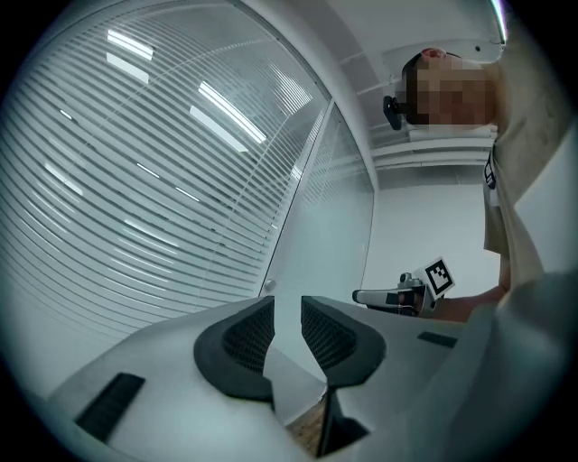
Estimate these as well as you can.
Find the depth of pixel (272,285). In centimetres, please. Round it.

41 cm

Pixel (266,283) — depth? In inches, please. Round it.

16 in

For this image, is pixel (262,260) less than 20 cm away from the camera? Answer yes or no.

no

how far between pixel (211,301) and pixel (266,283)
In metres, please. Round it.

0.16 m

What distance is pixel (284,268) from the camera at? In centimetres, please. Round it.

48 cm

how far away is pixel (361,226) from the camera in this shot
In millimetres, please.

1094 mm

